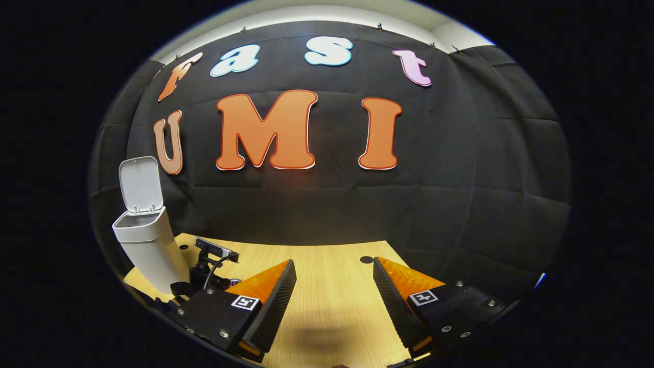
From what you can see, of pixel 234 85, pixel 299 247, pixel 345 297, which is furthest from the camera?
pixel 299 247

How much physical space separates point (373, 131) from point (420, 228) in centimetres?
55.9

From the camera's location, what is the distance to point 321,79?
18.56 inches

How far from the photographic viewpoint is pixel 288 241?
2.124ft

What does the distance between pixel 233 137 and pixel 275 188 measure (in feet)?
0.86

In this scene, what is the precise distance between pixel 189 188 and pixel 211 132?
28.6 cm

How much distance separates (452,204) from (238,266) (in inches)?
38.66

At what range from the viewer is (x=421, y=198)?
64.6cm

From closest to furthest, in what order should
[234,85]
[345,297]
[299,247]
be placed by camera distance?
[345,297]
[234,85]
[299,247]

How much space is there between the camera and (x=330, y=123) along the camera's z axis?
0.52m

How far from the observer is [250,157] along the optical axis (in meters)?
0.51

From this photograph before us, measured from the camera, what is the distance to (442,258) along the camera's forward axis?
0.68 meters

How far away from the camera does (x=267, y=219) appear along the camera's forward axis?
599 millimetres

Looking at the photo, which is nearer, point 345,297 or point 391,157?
point 345,297

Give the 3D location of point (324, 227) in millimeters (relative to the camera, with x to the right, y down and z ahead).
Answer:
(-10, 173, 638)

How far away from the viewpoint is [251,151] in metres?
0.50

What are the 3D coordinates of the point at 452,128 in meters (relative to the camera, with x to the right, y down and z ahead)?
(0.606, -0.334, 0.563)

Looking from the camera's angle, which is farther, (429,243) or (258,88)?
(429,243)

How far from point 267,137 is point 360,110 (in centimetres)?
34.5

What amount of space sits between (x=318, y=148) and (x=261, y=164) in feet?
0.67

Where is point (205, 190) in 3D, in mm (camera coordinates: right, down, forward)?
(-489, 6, 526)

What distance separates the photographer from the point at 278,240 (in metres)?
0.64

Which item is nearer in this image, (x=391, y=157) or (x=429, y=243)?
(x=391, y=157)
